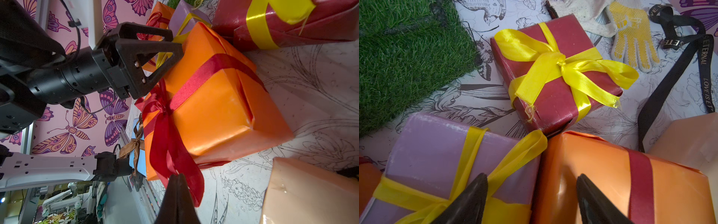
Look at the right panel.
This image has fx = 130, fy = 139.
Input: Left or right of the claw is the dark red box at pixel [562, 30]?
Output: right
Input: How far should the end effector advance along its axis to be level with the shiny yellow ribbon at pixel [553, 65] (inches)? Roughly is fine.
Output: Close to 3 inches.
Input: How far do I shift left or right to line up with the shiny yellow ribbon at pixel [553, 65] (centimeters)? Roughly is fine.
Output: Maybe 2 centimeters right.
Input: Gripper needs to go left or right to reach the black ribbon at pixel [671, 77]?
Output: Looks like right.
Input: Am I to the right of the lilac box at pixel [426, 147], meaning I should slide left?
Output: Yes.
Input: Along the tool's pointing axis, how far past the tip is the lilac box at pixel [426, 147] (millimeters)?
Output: Around 23 millimeters to go.
